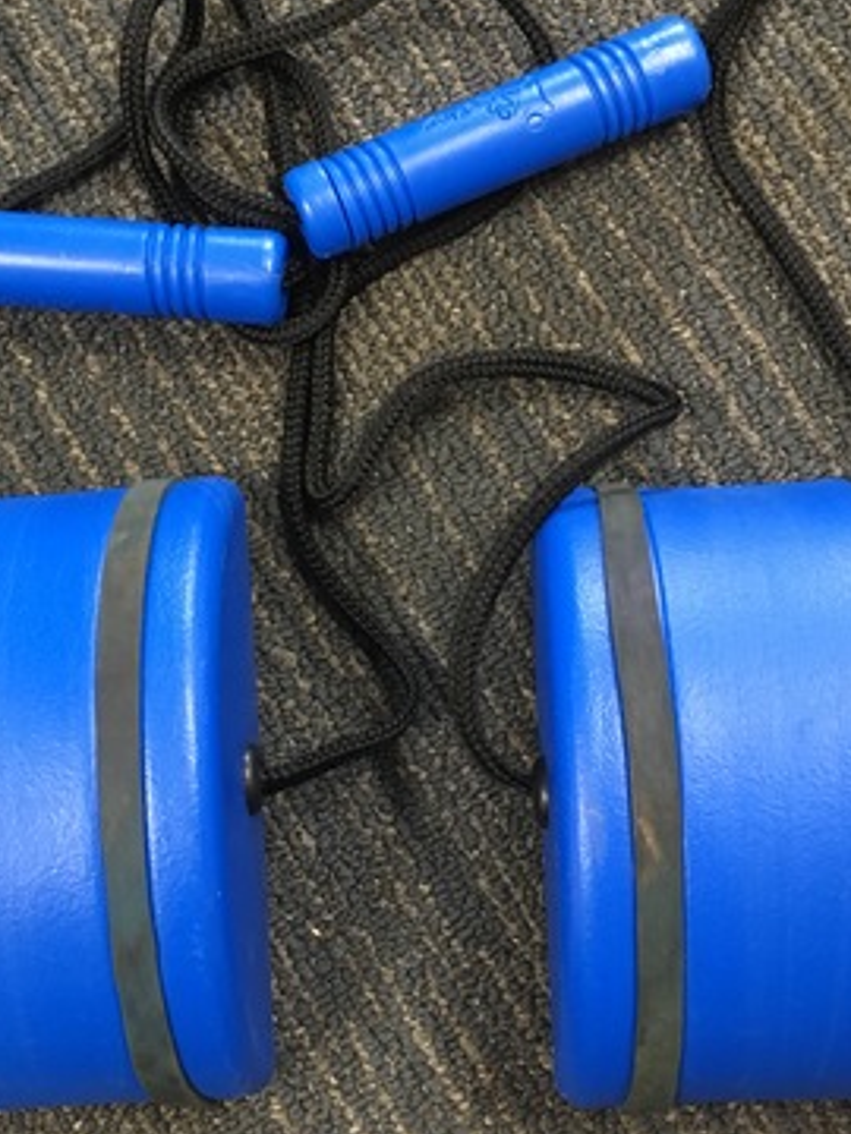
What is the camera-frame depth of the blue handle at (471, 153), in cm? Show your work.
Opposite edges: (296, 223), (709, 54)
Actual size parallel to the image plane: about 11.8 cm
Apparent size = sqrt((709 - 296)^2 + (223 - 54)^2) = 446 px
Focal length: about 1580 px
Depth = focal length * actual size / apparent size = 1580 * 11.8 / 446 = 41.8 cm
